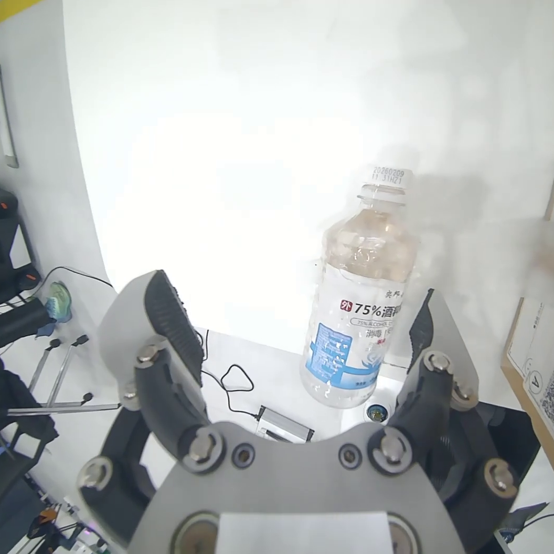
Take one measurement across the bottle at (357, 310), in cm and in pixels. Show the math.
Real size ≈ 16.9 cm
Endpoints: (340, 407), (384, 166)
Apparent size = sqrt((384 - 340)^2 + (407 - 166)^2) = 245 px
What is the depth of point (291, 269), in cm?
23.6
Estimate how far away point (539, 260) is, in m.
0.156
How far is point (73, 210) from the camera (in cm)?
115.7
